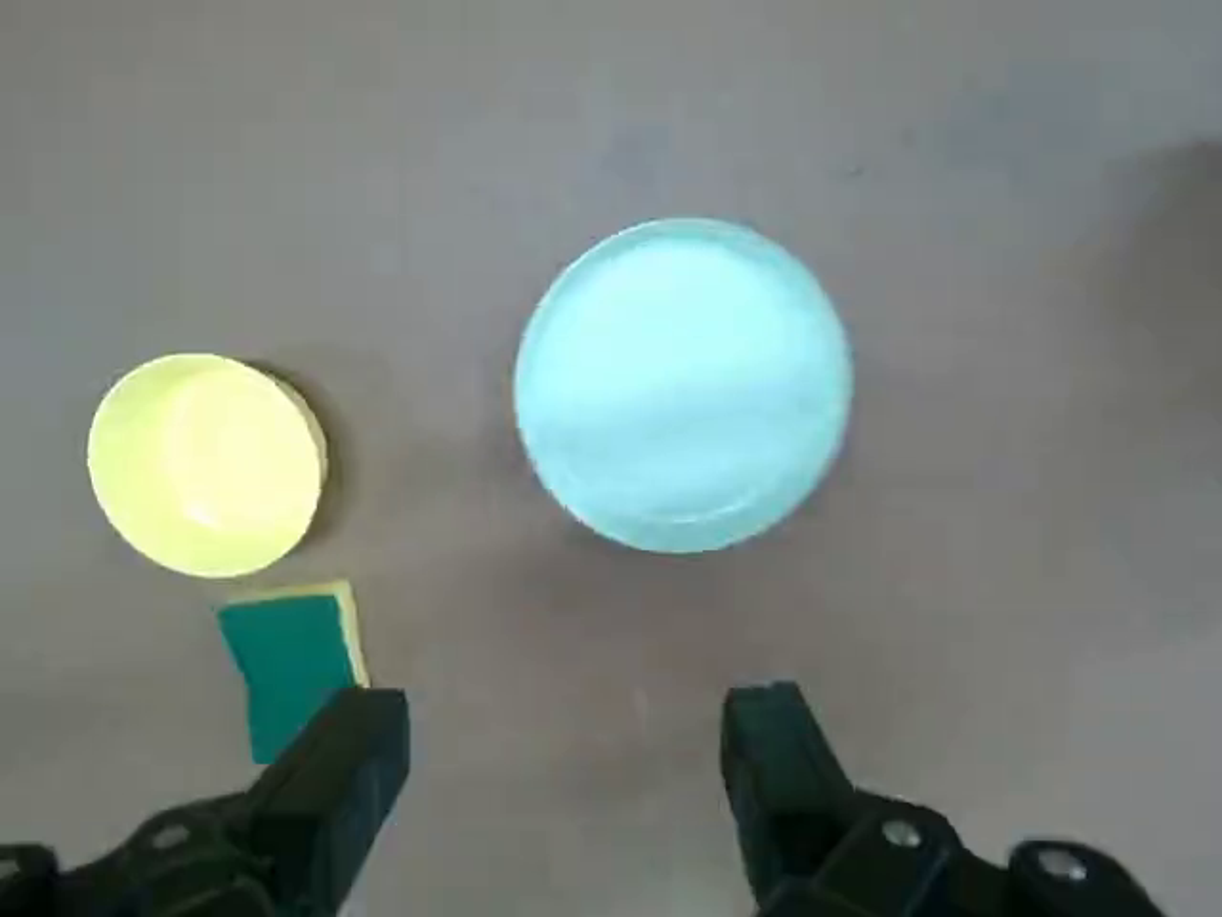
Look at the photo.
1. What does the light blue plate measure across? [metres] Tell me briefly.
I'd say 0.185 m.
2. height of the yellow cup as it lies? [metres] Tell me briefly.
It stands 0.036 m high.
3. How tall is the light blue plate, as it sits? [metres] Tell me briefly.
It stands 0.016 m high.
